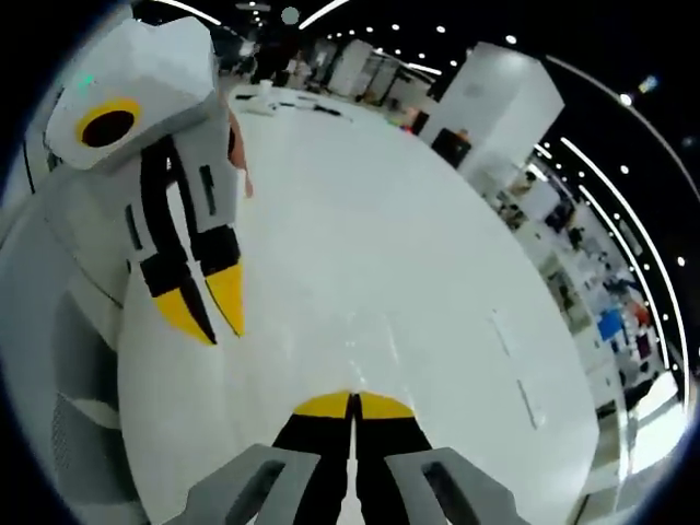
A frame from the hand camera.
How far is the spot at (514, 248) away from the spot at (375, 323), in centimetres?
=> 79.6cm
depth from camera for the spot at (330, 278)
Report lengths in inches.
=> 11.9in
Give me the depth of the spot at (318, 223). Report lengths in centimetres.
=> 35.7cm
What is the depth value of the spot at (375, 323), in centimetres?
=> 28.6cm
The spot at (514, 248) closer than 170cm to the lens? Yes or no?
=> yes
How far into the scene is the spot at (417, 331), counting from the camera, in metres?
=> 0.305m
